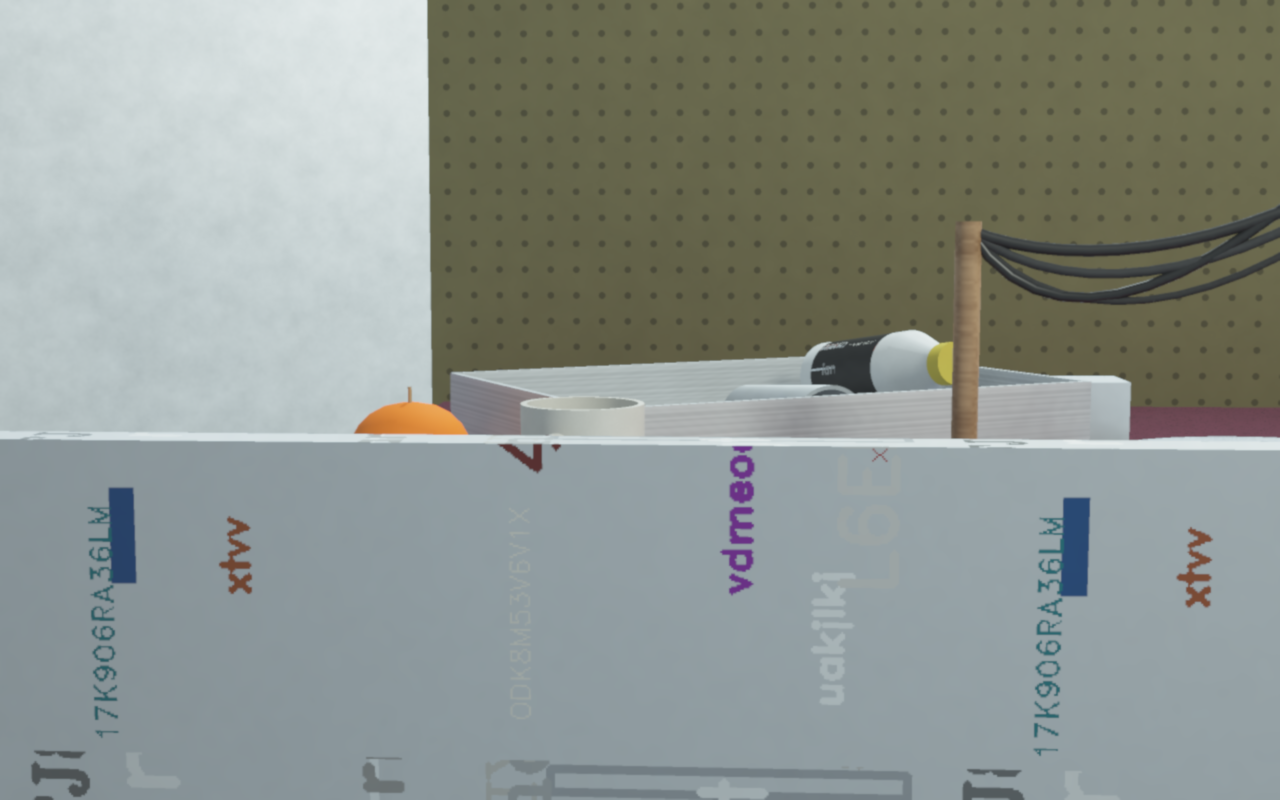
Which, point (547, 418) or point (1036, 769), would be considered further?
point (547, 418)

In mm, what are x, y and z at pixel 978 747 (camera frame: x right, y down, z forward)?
(110, 113, 558)

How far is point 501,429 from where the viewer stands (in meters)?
1.18

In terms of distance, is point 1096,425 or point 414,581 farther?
point 1096,425

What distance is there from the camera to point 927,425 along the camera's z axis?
114.1cm

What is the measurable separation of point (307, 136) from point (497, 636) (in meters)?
2.88

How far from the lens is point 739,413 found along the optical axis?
1074mm

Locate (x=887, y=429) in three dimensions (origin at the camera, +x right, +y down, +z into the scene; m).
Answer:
(0.163, 0.019, 1.127)

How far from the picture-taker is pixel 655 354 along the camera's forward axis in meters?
1.73

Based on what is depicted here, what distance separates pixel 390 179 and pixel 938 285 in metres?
1.87

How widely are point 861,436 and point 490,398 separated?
261 millimetres

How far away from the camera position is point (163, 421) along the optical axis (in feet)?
10.81

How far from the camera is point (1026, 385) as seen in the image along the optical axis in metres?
1.18

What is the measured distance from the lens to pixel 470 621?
0.56 metres

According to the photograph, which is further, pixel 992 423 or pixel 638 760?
pixel 992 423

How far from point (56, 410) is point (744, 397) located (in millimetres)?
2283

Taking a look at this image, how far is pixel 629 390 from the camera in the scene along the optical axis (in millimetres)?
1325
